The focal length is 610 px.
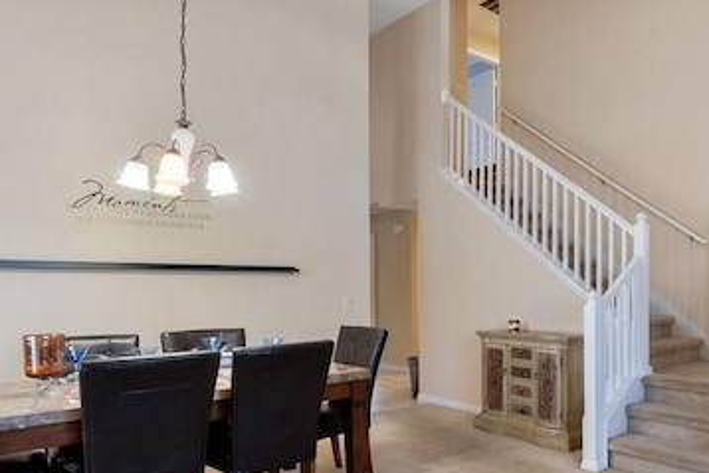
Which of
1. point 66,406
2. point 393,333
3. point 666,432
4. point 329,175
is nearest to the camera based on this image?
point 66,406

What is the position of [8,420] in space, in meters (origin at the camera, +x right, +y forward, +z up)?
(-1.30, 2.48, -0.72)

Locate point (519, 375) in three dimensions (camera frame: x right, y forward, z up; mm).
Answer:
(1340, 4687, -1123)

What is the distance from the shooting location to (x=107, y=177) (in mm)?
4580

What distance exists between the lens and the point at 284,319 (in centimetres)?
505

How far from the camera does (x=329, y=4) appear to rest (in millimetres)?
5484

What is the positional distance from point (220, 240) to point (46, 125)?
4.36ft

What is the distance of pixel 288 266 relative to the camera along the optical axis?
511 centimetres

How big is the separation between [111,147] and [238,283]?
130 centimetres

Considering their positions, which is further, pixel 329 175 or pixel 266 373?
pixel 329 175

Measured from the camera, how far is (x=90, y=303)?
4442 mm

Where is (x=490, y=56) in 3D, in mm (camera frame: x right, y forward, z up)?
(2115, 9373, 2744)

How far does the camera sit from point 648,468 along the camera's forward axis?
3.56 metres

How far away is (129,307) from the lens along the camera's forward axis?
4556 millimetres

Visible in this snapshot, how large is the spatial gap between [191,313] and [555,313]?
2896 mm

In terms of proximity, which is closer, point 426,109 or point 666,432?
point 666,432

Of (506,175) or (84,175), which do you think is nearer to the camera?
(84,175)

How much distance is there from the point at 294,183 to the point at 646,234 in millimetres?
2840

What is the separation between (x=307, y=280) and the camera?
17.0ft

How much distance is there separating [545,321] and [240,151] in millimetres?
2851

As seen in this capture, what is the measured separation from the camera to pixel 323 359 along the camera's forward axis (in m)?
3.09

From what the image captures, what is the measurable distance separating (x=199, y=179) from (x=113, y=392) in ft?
8.61

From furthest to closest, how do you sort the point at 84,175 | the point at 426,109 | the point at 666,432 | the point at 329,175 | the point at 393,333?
the point at 393,333 > the point at 426,109 > the point at 329,175 > the point at 84,175 > the point at 666,432
